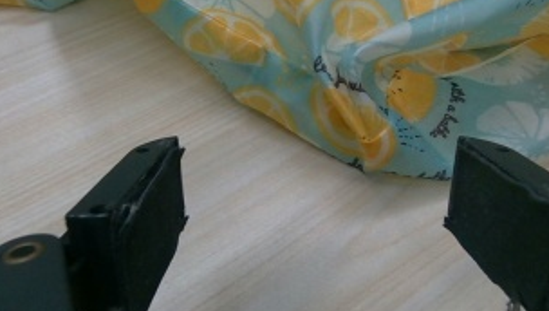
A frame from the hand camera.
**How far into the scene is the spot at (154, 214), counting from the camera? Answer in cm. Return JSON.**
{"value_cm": 8.2}

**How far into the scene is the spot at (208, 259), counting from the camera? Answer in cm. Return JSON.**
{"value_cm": 13.8}

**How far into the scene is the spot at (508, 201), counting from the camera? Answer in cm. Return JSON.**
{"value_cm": 7.7}

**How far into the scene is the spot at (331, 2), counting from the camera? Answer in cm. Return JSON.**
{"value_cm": 14.1}

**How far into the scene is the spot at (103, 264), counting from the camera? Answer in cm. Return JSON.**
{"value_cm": 6.9}

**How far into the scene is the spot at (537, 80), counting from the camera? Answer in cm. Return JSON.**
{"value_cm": 16.8}

